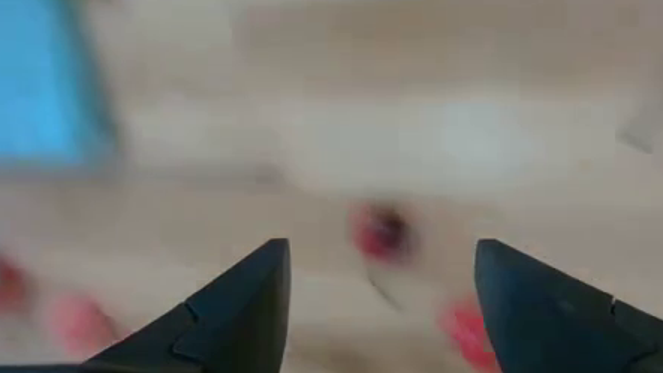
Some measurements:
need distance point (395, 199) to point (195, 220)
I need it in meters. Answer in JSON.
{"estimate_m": 0.110}
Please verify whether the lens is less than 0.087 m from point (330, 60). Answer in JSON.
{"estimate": false}
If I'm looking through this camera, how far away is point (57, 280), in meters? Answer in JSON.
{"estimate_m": 0.316}
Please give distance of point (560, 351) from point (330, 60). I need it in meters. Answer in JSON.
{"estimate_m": 0.156}
